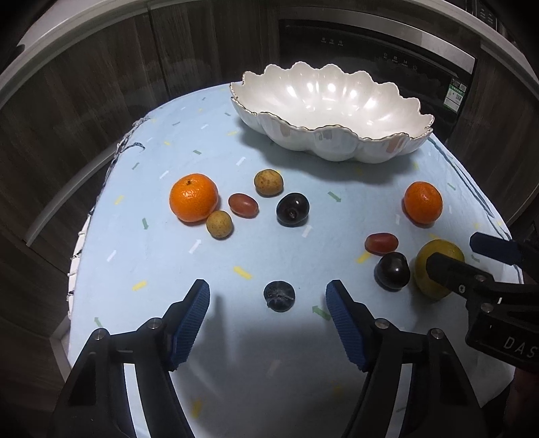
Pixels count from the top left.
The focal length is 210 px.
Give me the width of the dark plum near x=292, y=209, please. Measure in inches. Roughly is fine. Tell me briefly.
1 inch wide.
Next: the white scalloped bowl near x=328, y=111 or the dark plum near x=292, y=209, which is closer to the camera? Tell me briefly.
The dark plum, it seems.
